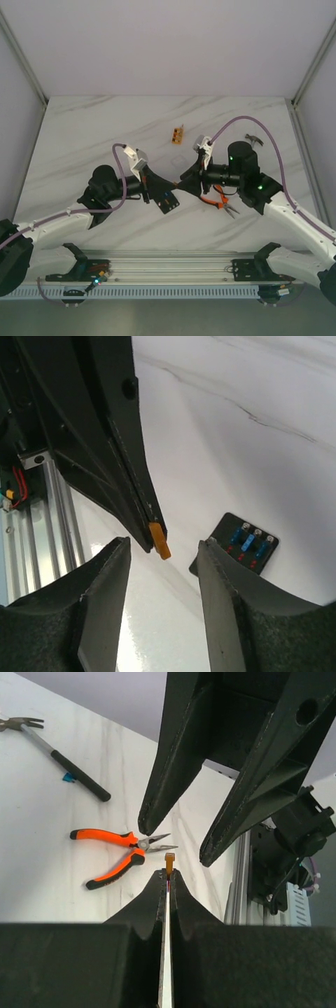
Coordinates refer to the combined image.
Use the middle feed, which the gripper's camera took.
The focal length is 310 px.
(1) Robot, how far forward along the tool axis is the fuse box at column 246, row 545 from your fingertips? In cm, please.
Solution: 10.0
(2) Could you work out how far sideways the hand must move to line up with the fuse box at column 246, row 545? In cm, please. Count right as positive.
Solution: 8.8
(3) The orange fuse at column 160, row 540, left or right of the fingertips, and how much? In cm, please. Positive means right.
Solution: 0.1
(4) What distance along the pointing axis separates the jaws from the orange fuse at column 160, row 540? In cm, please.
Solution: 0.8
